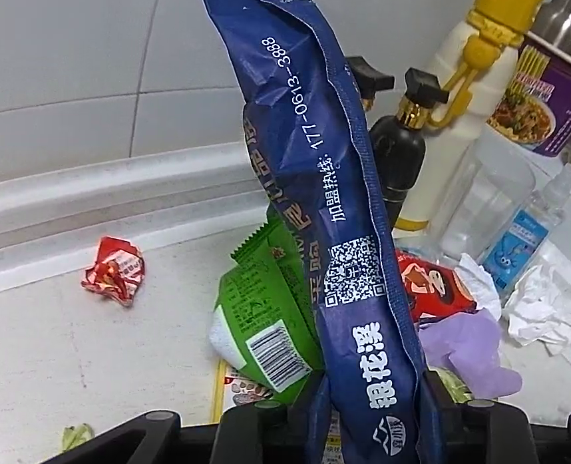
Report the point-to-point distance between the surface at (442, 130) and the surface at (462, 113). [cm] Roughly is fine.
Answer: 2 cm
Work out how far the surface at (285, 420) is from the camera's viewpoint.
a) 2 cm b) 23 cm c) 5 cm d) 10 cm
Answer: d
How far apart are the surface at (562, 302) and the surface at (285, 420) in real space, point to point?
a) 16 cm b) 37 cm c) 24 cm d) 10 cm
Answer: b
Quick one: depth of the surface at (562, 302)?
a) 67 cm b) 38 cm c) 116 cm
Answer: b
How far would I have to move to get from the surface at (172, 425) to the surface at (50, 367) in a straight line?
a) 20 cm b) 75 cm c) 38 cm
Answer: a
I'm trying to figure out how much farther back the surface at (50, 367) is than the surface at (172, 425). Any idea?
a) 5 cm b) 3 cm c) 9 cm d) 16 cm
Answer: d
